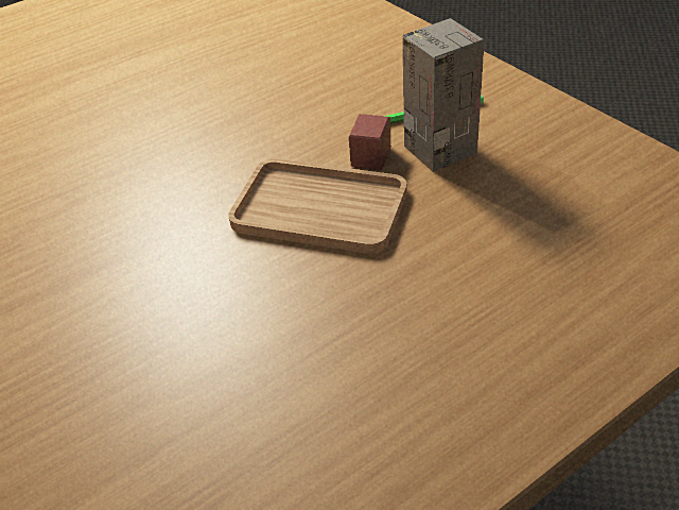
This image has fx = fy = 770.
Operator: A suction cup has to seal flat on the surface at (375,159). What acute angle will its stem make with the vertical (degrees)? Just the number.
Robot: 90
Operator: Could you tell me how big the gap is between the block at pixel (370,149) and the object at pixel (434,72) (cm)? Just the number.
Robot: 1.2
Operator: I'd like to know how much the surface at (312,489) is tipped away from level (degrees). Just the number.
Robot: 0
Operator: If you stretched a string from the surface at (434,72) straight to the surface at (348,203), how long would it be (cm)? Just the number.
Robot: 12.9
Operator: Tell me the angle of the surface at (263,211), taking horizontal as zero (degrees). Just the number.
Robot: 0
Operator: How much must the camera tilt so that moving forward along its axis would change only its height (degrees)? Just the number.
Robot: 47
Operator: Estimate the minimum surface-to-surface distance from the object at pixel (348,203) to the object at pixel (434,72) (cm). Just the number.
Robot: 3.2
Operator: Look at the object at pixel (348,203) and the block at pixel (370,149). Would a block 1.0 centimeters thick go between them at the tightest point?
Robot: Yes.
